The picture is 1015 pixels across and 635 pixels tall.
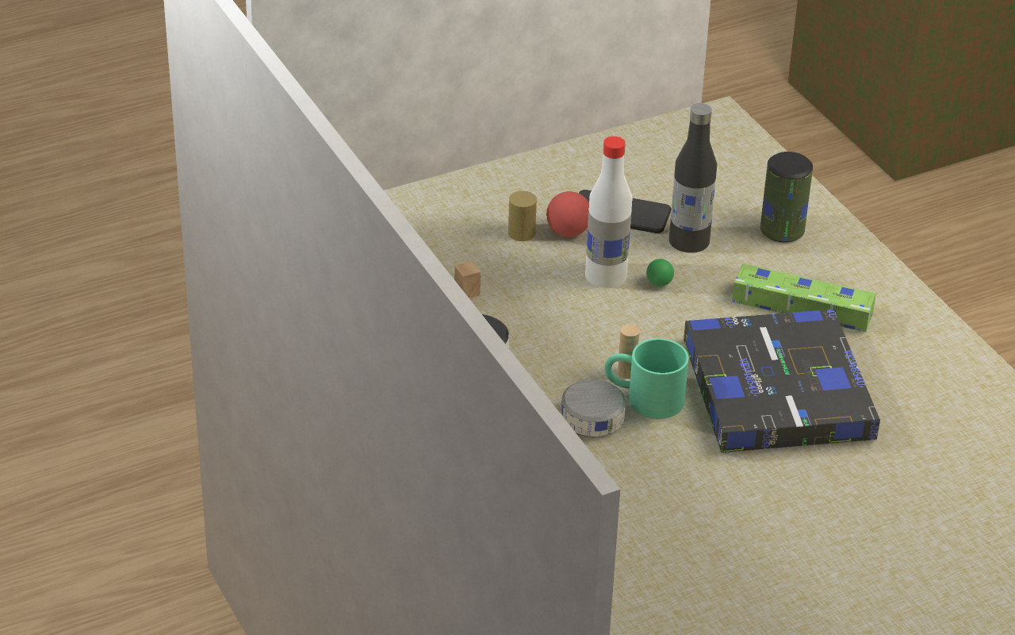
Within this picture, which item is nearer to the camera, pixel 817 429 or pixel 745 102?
pixel 817 429

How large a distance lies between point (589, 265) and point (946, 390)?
533mm

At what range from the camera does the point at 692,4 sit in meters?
3.724

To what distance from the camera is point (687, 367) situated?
10.173ft

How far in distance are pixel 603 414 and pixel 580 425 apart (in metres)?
0.034

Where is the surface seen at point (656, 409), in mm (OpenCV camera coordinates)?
(198, 122, 3112)

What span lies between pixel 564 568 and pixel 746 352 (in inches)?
33.79

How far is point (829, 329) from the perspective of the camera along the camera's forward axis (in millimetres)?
3225

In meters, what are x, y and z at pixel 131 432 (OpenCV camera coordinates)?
(-0.657, 0.201, 4.078)

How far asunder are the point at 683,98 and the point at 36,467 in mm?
1267

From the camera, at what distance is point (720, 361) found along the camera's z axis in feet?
10.380

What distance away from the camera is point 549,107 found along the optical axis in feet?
12.169

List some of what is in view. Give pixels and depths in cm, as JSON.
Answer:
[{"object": "ball", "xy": [568, 213], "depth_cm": 339.0}]

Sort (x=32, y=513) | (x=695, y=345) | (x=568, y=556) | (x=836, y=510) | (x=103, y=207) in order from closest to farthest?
(x=568, y=556)
(x=836, y=510)
(x=695, y=345)
(x=32, y=513)
(x=103, y=207)

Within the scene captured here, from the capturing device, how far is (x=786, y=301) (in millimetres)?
3291

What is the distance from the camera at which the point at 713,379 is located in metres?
3.134

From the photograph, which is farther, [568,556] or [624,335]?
[624,335]

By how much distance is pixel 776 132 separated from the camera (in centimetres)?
485.8
